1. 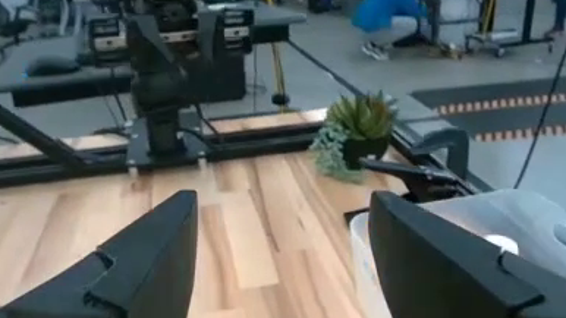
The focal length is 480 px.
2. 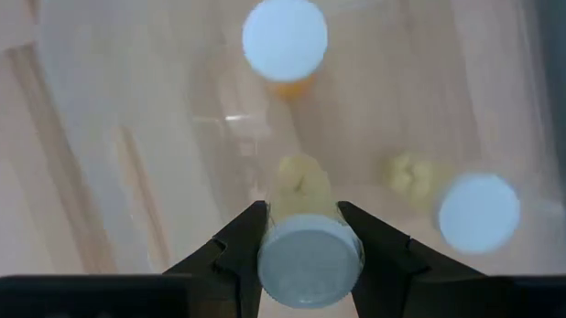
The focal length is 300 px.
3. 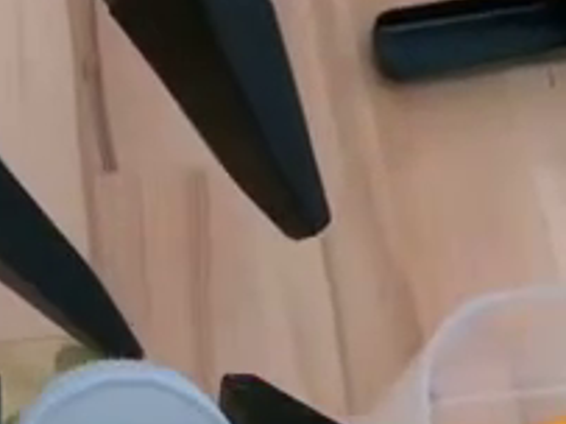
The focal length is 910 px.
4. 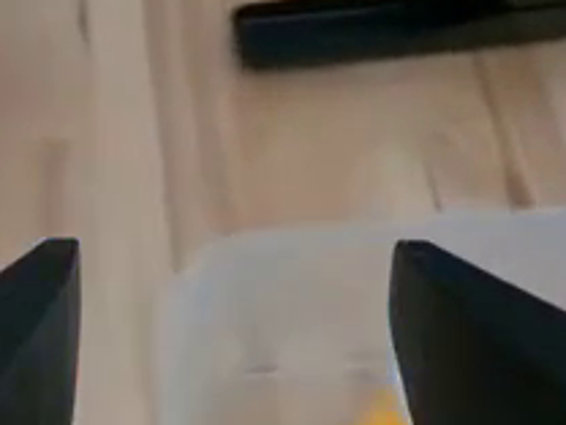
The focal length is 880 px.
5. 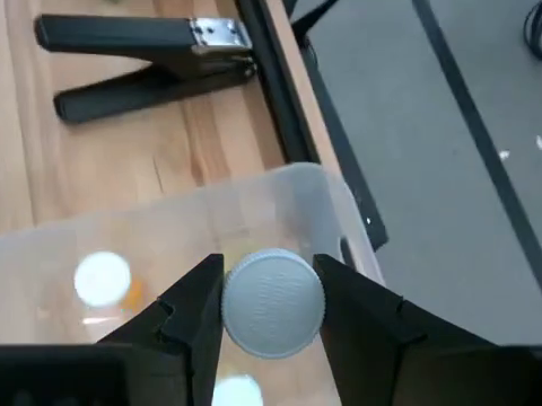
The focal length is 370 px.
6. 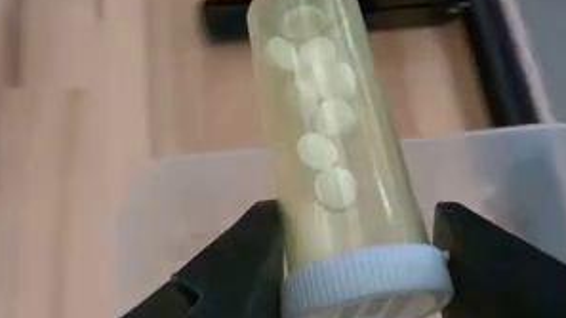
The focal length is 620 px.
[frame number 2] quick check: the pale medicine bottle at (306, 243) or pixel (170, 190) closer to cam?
The pale medicine bottle at (306, 243).
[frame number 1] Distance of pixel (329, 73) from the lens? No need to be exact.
~4.1 metres.
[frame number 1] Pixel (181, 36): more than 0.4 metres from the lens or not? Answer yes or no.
Yes.
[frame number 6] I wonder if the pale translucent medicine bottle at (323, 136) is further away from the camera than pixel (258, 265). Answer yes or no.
Yes.
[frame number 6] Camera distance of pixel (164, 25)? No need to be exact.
~0.3 metres.
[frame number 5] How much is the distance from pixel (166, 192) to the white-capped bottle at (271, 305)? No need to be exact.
~0.2 metres.
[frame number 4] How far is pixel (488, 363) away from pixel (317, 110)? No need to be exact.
~0.2 metres.
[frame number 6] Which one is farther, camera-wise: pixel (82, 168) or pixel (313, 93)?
Pixel (82, 168).
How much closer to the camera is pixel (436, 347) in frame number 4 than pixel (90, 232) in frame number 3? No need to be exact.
0.2 metres.
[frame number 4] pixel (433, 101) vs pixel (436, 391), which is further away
Pixel (433, 101).
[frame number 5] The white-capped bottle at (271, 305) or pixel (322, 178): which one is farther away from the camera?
Pixel (322, 178).
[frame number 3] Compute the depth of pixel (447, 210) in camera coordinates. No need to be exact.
~0.3 metres.
